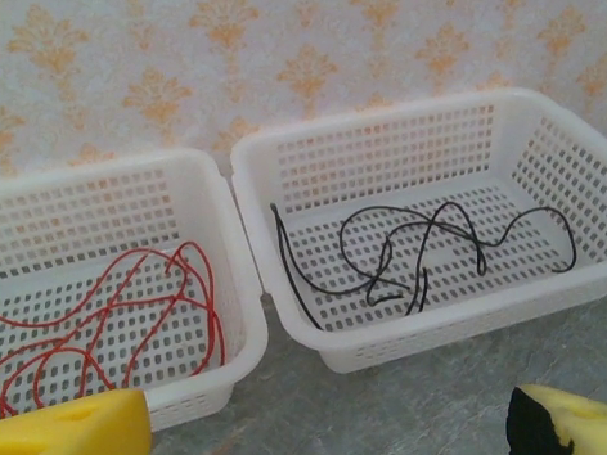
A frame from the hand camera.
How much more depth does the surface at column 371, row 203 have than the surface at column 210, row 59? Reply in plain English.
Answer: 11.5 cm more distance.
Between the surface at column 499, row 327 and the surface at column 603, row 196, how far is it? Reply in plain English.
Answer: 16.6 cm
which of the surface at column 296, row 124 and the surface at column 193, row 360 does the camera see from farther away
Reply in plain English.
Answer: The surface at column 296, row 124 sits farther back.
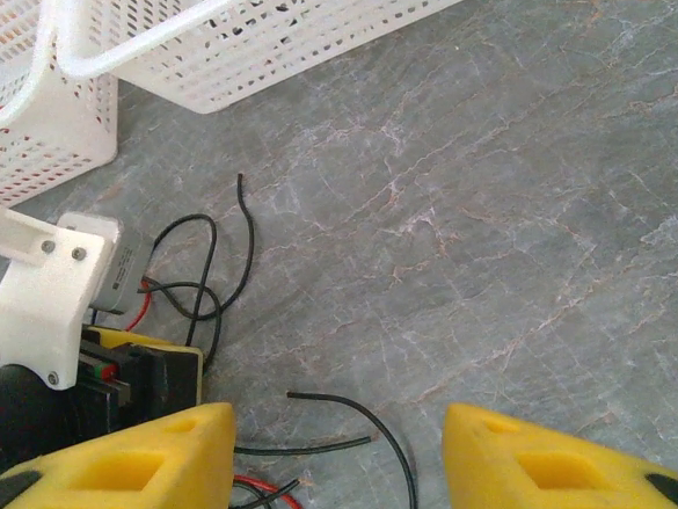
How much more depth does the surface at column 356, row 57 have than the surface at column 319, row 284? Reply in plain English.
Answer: 5.2 cm more distance.
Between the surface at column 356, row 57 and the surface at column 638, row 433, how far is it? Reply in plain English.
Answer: 29.1 cm
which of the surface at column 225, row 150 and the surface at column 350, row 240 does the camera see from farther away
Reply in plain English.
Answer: The surface at column 225, row 150 sits farther back.
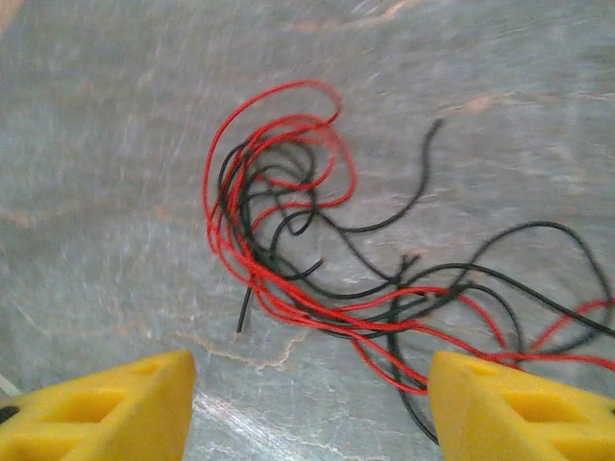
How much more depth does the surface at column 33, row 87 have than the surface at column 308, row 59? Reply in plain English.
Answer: 8.5 cm more distance.
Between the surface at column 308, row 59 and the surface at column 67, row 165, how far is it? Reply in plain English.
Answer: 25.6 cm
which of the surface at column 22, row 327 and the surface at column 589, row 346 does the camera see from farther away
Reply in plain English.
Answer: The surface at column 22, row 327 sits farther back.
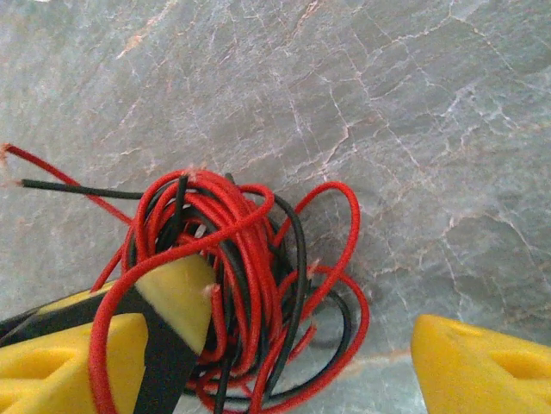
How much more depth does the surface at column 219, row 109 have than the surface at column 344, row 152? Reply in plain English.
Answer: 4.5 cm more distance.
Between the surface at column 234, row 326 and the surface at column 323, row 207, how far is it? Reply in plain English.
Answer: 6.5 cm
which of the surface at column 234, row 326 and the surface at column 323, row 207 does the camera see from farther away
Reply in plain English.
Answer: The surface at column 323, row 207 sits farther back.
